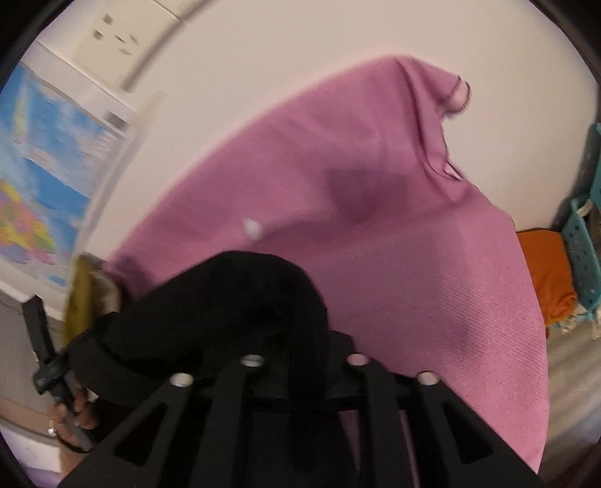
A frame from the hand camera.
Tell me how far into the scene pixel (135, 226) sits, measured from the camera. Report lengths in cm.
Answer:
I'd say 25 centimetres.
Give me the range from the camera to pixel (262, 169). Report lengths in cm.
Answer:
17 centimetres from the camera.
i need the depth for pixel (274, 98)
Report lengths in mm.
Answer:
Around 136 millimetres.
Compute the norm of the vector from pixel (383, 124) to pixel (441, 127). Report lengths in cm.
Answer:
The distance is about 5 centimetres.
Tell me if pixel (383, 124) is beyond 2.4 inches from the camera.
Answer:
Yes.
